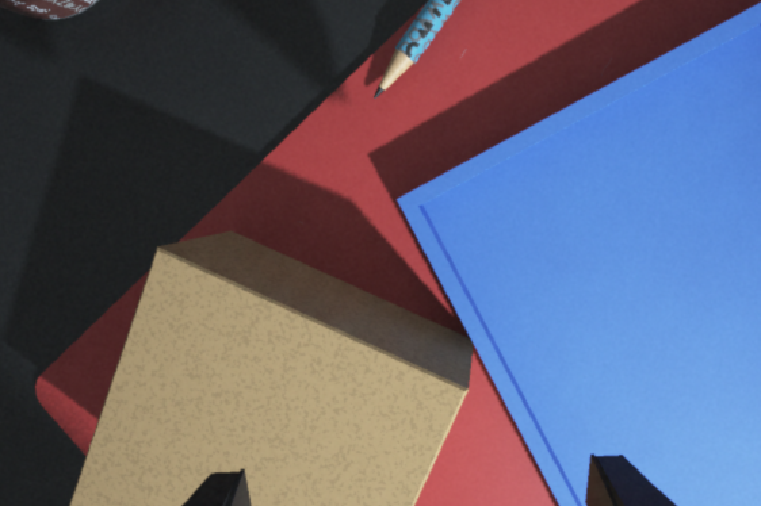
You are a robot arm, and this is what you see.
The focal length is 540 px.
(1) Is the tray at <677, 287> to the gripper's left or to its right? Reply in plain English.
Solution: Compared with the jaws, the tray is off to the right.
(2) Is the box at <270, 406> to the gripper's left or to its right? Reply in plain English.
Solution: Compared with the jaws, the box at <270, 406> is off to the left.
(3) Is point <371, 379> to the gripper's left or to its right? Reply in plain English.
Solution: Compared with the jaws, point <371, 379> is off to the left.
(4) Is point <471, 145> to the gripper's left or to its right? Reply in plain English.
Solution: Compared with the jaws, point <471, 145> is off to the right.
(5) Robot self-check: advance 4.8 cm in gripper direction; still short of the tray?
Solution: yes
